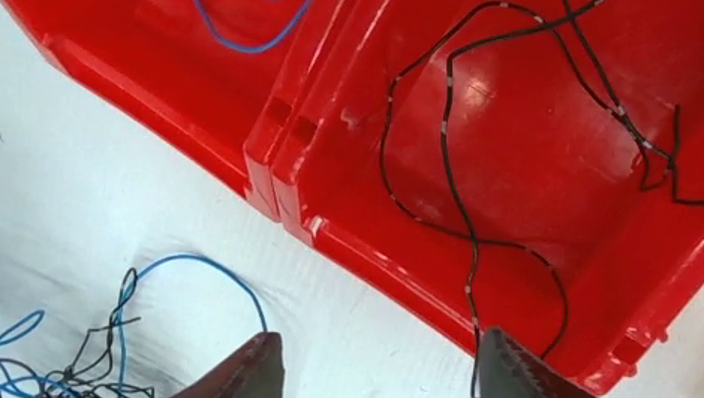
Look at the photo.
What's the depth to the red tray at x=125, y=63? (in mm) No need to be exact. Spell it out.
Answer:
two hundred fifty millimetres
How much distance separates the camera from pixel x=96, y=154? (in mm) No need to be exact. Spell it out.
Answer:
three hundred fifteen millimetres
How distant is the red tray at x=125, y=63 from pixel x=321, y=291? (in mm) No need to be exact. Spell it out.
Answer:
one hundred twenty-three millimetres
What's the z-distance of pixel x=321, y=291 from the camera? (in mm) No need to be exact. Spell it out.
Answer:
two hundred ninety-two millimetres
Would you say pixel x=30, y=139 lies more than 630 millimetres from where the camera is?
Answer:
no
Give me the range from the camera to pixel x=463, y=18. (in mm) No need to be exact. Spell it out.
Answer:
two hundred thirty-nine millimetres
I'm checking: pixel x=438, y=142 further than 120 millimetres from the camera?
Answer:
yes
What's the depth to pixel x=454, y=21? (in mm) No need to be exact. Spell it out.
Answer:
two hundred forty millimetres
